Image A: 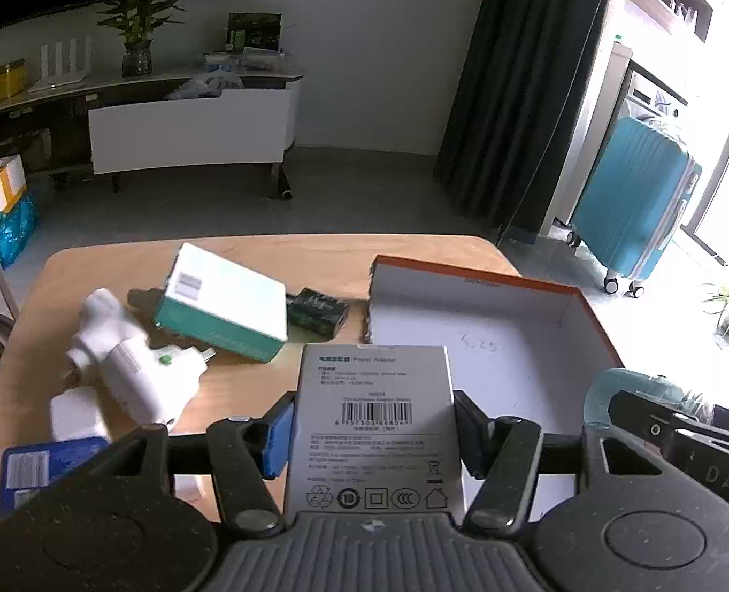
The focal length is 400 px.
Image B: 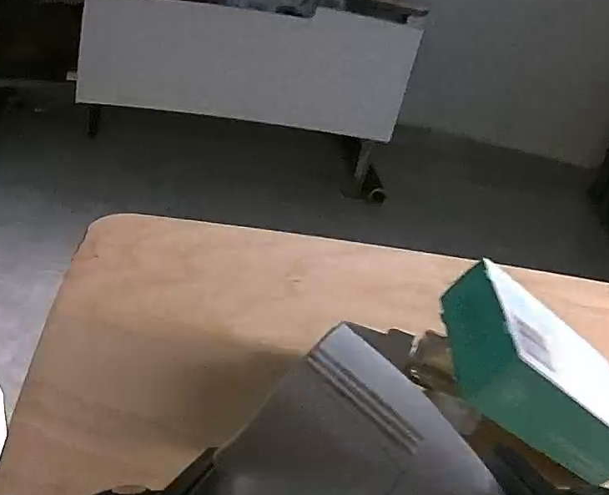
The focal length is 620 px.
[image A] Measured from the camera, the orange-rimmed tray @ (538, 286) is 14 inches away.
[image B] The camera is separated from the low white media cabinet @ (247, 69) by 41 inches.
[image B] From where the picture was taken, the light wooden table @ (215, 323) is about 12 inches away.
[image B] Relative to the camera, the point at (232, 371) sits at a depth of 11 inches.
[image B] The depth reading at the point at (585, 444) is 9 inches.
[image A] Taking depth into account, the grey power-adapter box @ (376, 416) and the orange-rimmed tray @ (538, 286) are 11 inches apart.
